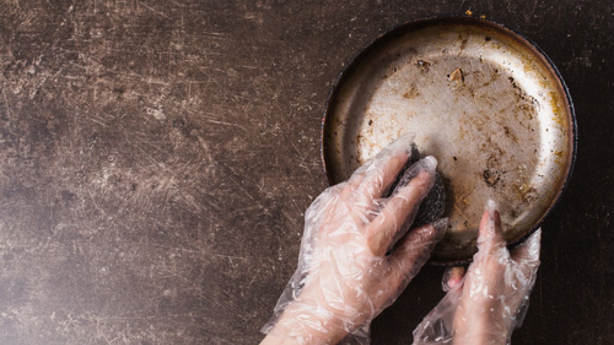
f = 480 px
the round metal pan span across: 23.5 centimetres
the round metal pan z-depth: 45.0 centimetres
